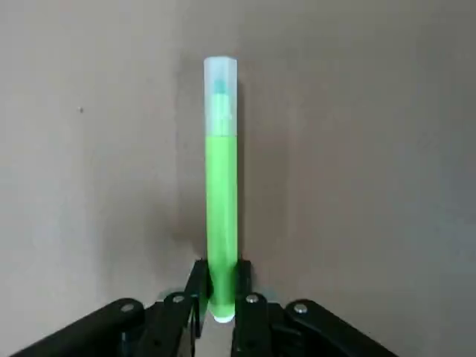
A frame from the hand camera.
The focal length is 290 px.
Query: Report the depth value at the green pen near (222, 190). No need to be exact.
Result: 13 centimetres.
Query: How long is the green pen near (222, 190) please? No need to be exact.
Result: 13 centimetres.
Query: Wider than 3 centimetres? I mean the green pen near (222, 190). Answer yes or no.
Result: No.
